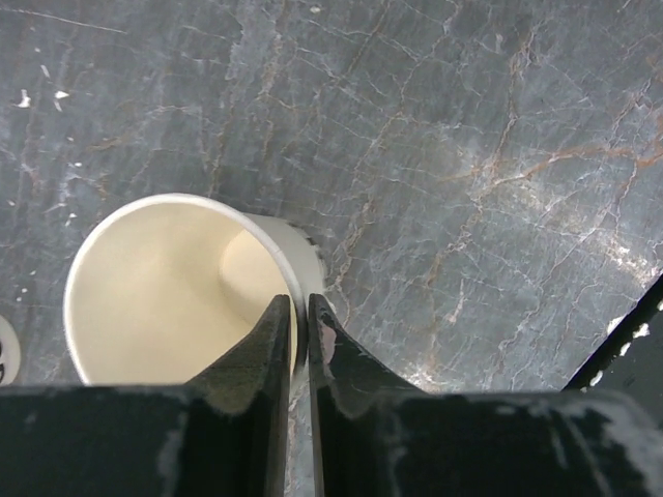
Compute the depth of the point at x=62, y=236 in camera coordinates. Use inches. Roughly 10.5 in.
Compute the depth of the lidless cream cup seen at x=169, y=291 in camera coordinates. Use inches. Roughly 7.3 in.
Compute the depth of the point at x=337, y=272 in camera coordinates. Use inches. Roughly 9.9 in.
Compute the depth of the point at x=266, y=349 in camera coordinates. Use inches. Roughly 3.9 in.
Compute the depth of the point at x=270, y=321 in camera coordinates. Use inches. Roughly 4.6 in.
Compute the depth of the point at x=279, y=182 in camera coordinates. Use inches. Roughly 9.8 in.
